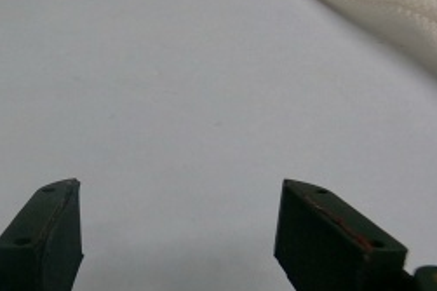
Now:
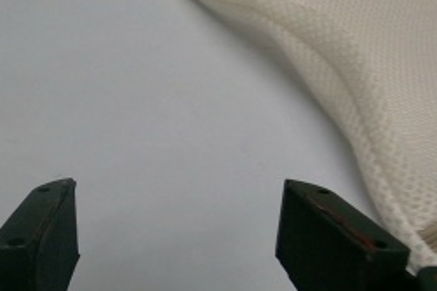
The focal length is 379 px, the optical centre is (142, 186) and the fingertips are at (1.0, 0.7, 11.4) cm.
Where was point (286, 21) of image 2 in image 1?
[435, 13]
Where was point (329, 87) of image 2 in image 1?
out of view
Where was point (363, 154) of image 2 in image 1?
out of view
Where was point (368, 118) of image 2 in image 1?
out of view
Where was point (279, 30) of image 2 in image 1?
[426, 22]
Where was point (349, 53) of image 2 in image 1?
out of view
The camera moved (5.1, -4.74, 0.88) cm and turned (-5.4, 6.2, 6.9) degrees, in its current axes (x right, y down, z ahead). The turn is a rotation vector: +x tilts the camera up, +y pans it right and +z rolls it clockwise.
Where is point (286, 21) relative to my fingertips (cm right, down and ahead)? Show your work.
Same point in image 1: (435, 13)
Lens distortion: small
With the camera's turn undone = (435, 13) rotated by (5.4, -6.2, -6.9) degrees = (363, -49)
Disparity in x = 363 − 286 = 77 px
Pixels from centre = 363 − 142 = 221 px
Depth = (focal length × move right − pixels from centre × move ahead) ÷ disparity = (379 × 5.1 − 221 × 0.88) ÷ 77 = (1932.9 − 194.48) ÷ 77 = 1738.42 ÷ 77 = 22.6 cm
Right of the camera = (x − centre x) × depth ÷ focal length = (286 − 142) × 22.6 ÷ 379 = 8.6 cm
Down from the camera = (y − centre y) × depth ÷ focal length = (21 − 186) × 22.6 ÷ 379 = -9.8 cm
From the fingertips = (right, down, depth) − fingertips = (8.6, -9.8, 22.6) − (1.0, 0.7, 11.4) = (7.6, -10.5, 11.2) cm
Would the fingertips close on that exact spot? no
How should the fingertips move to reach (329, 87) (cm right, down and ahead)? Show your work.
Same point in image 1: out of view, so can't triangulate
Estimated depth ≈ 20.7 cm
Right of the camera = (x − centre x) × depth ÷ focal length = (329 − 142) × 20.7 ÷ 379 = 10.2 cm
Down from the camera = (y − centre y) × depth ÷ focal length = (87 − 186) × 20.7 ÷ 379 = -5.4 cm
From the fingertips = (right, down, depth) − fingertips = (10.2, -5.4, 20.7) − (1.0, 0.7, 11.4) = (9.2, -6.1, 9.3) cm
Would the fingertips close on that exact spot? no
